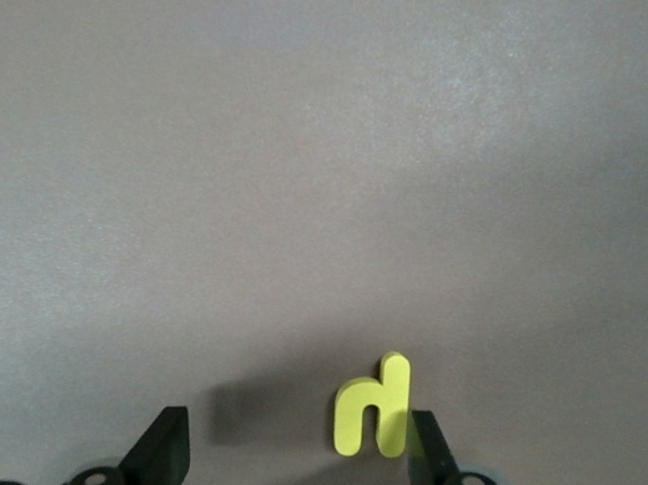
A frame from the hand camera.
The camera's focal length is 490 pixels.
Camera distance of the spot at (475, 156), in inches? Approximately 6.2 in
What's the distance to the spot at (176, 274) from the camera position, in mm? Approximately 159 mm
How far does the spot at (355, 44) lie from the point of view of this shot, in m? Approximately 0.157 m
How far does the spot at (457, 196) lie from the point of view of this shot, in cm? Approximately 15.8 cm
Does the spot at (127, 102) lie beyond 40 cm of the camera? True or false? False
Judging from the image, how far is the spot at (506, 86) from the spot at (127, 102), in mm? Approximately 122 mm
